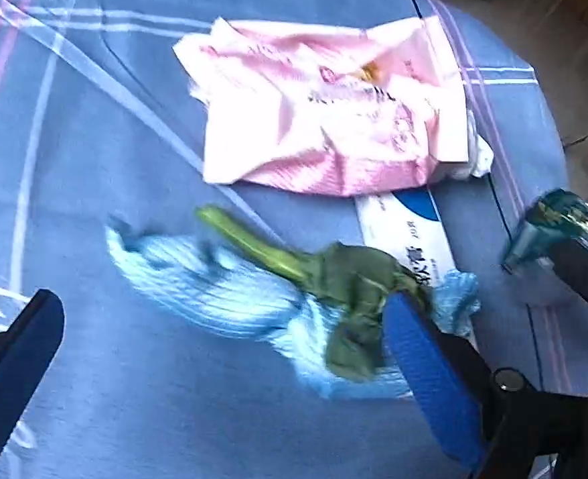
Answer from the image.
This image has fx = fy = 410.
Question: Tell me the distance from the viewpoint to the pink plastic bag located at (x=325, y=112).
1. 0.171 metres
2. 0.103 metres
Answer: 1

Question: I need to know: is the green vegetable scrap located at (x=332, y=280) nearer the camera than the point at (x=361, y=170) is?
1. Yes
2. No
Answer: 1

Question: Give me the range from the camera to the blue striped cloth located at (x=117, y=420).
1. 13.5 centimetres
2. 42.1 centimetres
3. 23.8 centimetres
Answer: 1

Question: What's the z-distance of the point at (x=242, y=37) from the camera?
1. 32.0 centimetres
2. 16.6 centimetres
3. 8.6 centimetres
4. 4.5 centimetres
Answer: 2

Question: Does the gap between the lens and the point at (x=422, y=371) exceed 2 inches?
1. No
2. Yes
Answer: 2

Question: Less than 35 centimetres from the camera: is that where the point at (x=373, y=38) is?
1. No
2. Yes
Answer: 2

